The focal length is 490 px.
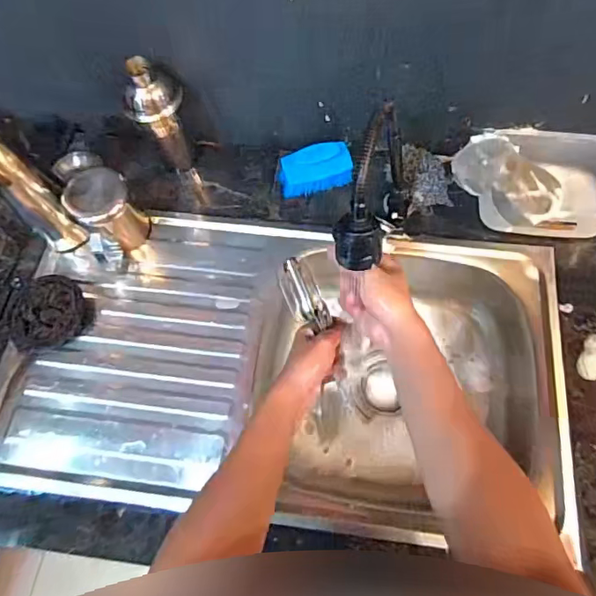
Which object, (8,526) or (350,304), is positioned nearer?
(350,304)

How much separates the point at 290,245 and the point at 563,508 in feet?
1.575

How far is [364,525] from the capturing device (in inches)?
23.30

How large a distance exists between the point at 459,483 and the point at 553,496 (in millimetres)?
245

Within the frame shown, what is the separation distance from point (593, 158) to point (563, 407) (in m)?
0.364

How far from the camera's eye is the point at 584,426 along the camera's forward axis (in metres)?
0.621

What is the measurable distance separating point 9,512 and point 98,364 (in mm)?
188

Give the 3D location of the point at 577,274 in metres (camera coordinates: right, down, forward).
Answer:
(0.465, -0.042, 0.794)

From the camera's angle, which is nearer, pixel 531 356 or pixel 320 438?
pixel 531 356

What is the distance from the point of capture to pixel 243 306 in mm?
703

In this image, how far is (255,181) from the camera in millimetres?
799

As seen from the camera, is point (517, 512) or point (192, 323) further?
point (192, 323)

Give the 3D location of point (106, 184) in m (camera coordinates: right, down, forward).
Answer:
(-0.248, -0.151, 0.644)

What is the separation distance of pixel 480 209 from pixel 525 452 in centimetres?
33.8

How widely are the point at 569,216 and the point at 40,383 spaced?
2.409ft

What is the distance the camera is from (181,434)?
0.658 m

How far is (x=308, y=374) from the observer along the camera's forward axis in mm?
543

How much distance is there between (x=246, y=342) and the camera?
0.696 metres

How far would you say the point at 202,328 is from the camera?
0.716 metres

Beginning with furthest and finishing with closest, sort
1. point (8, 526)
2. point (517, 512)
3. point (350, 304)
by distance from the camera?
point (8, 526) > point (350, 304) > point (517, 512)

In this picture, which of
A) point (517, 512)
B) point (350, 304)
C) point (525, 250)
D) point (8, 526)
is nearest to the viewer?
point (517, 512)

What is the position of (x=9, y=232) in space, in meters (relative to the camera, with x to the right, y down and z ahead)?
(-0.419, -0.099, 0.734)

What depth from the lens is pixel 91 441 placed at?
2.112 feet
